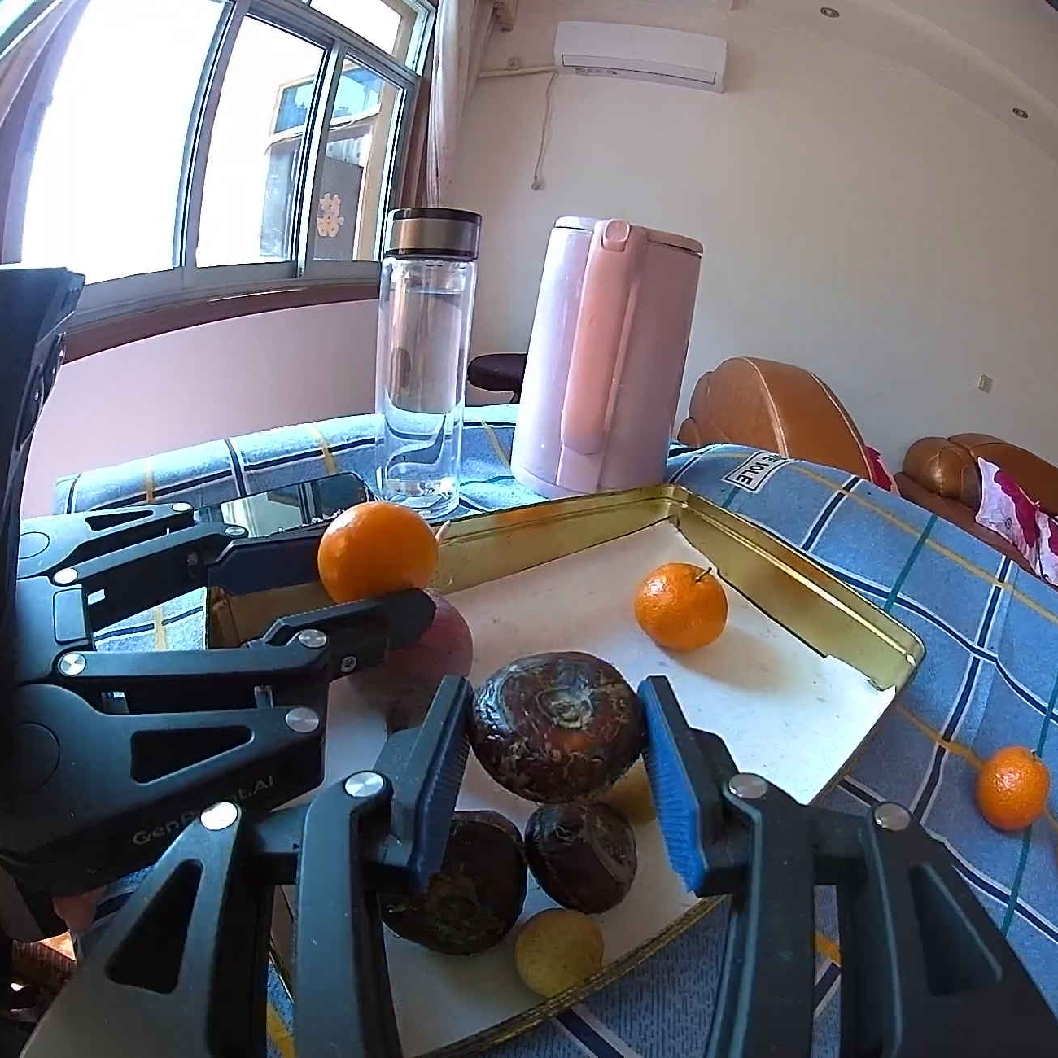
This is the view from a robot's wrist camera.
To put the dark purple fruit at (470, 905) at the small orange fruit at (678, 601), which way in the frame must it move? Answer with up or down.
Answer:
up
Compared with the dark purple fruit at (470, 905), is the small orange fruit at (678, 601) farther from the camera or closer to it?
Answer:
farther
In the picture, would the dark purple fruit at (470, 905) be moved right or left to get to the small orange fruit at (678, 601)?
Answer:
right
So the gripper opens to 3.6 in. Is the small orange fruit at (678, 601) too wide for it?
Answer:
no
